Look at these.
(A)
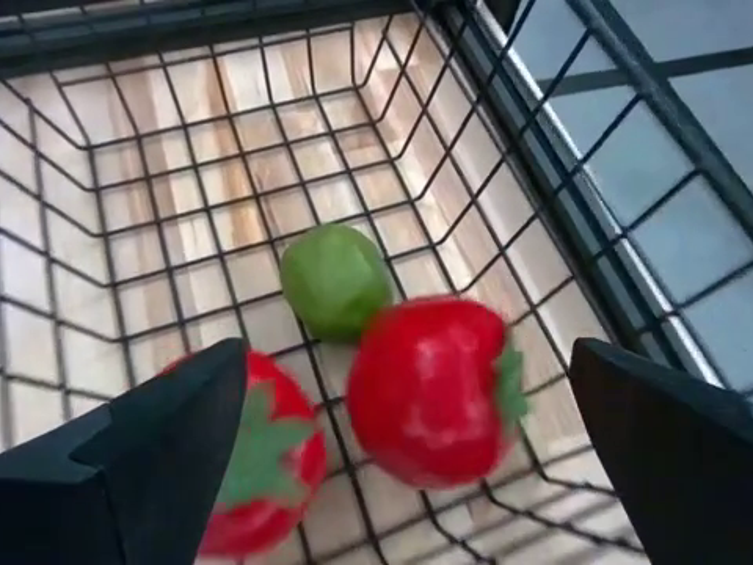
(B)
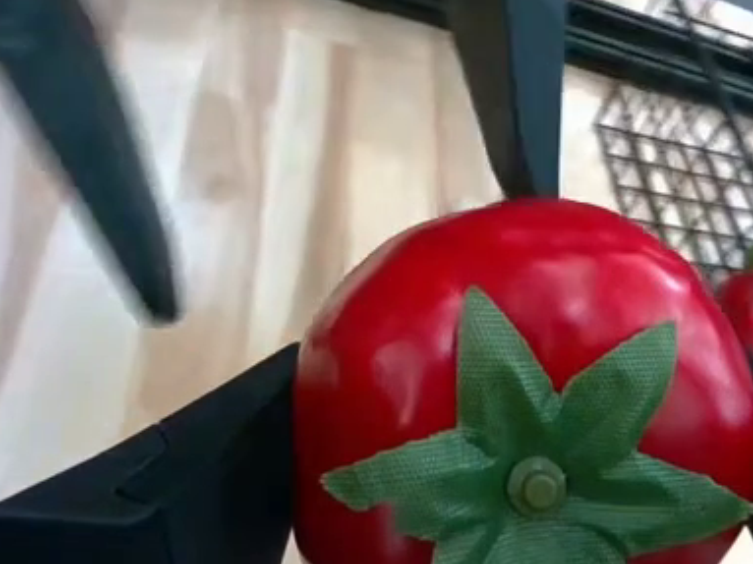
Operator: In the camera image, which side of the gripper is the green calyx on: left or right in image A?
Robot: right
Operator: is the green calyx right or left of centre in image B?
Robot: right
